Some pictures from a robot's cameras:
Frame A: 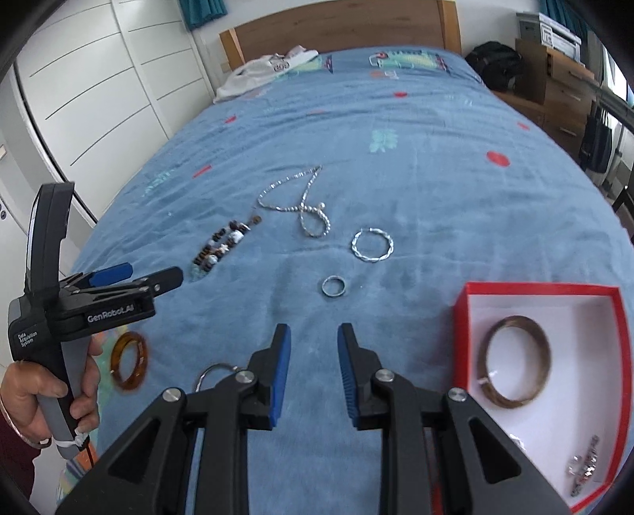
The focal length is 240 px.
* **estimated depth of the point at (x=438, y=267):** 7.8in
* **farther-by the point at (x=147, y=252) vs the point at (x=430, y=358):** 6.5in
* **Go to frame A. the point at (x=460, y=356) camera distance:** 5.4in
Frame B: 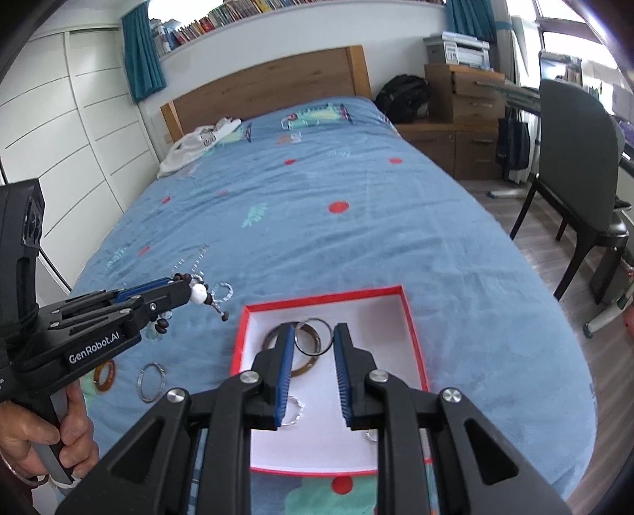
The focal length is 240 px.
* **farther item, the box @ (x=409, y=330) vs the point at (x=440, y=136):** The point at (x=440, y=136)
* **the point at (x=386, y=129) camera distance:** 40.2in
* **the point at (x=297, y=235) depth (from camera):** 18.3in
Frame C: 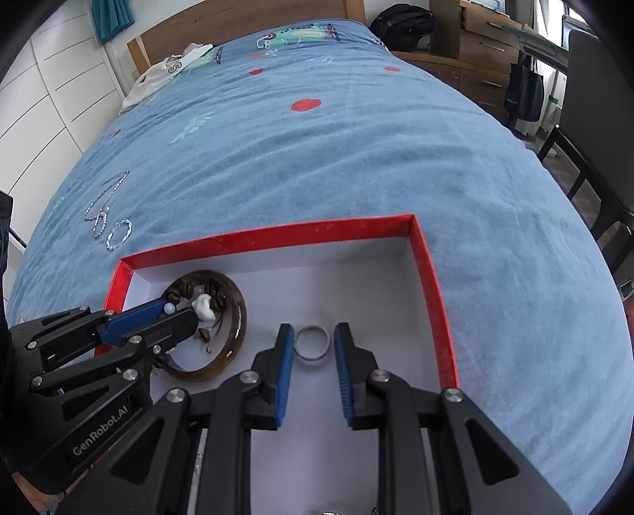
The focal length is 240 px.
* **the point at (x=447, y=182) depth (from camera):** 6.4in
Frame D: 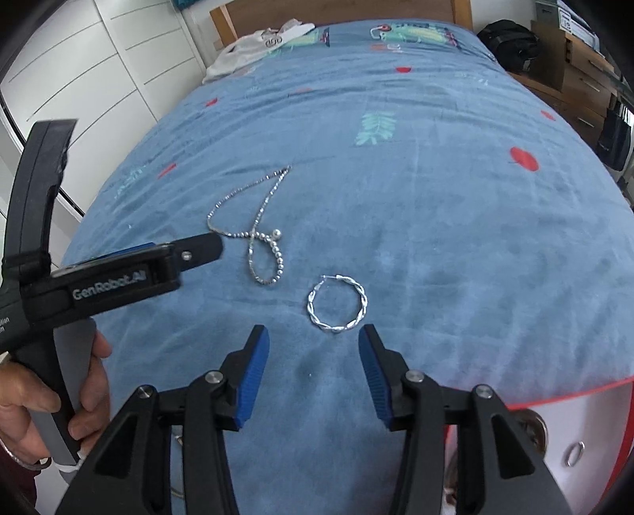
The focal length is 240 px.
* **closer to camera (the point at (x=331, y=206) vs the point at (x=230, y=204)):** The point at (x=331, y=206)
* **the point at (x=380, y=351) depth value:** 3.5in
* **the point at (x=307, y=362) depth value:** 5.8in
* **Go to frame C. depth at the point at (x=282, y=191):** 7.5in
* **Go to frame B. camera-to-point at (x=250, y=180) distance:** 29.2in
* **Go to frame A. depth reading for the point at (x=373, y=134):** 14.9in
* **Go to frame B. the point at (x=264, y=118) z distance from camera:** 50.2in
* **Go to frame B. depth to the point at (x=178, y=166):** 48.0in
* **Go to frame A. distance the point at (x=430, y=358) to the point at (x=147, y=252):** 15.5in
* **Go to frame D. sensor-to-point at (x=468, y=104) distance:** 10.8in
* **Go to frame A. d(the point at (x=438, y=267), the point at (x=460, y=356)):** 3.4in
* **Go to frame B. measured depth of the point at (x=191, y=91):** 51.5in
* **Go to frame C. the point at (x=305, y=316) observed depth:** 5.3in
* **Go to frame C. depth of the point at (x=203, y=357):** 5.1in
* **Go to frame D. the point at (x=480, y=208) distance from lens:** 6.8in
